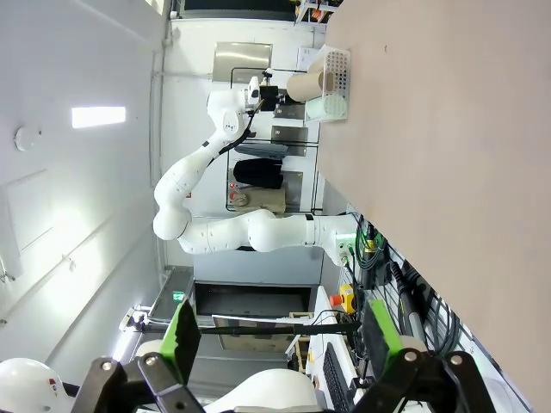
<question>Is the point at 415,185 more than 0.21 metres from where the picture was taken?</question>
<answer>yes</answer>
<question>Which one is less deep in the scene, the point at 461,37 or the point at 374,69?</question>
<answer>point at 461,37</answer>
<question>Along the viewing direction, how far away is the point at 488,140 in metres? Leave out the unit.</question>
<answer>0.272</answer>
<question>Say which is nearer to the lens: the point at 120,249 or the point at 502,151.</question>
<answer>point at 502,151</answer>
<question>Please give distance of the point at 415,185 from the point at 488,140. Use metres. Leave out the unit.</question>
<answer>0.173</answer>
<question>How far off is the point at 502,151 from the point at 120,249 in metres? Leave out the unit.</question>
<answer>3.512</answer>
